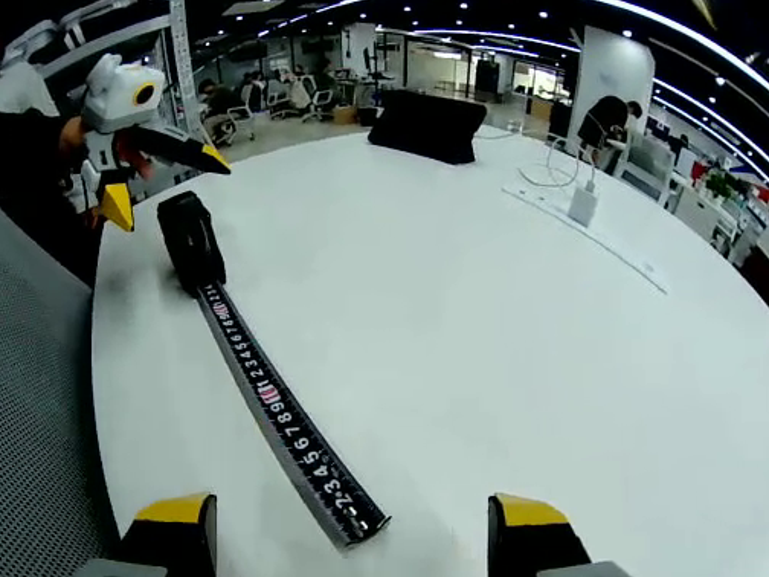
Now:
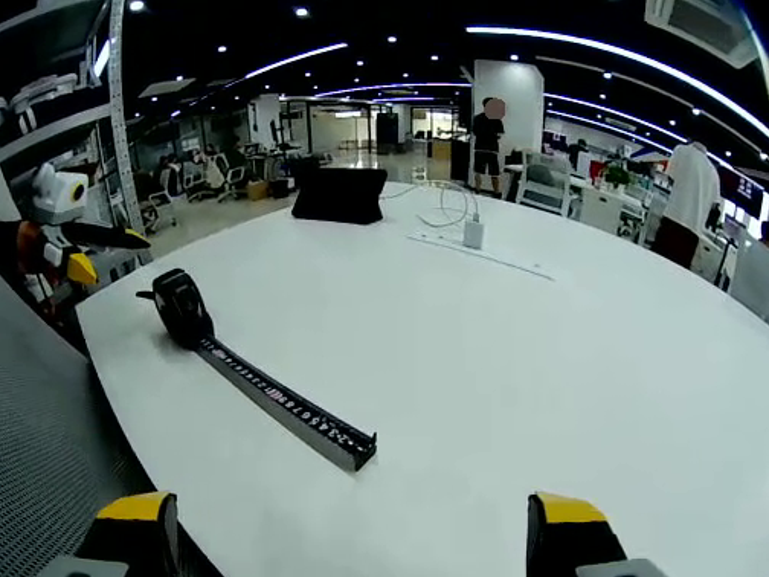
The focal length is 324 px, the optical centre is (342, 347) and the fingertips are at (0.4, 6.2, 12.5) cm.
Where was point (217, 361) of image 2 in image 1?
[211, 314]
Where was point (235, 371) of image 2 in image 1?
[223, 331]
